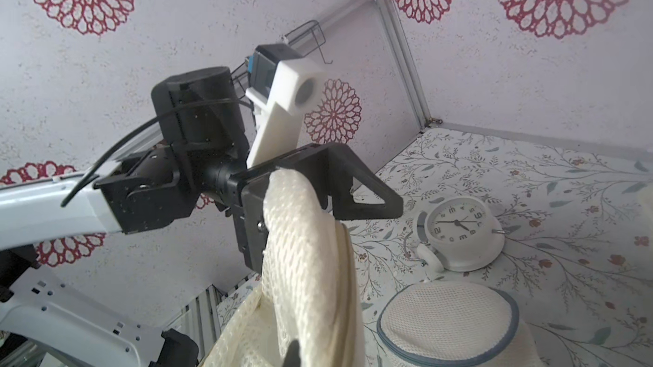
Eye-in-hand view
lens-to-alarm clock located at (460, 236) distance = 0.487 m
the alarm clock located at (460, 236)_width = 0.129 m
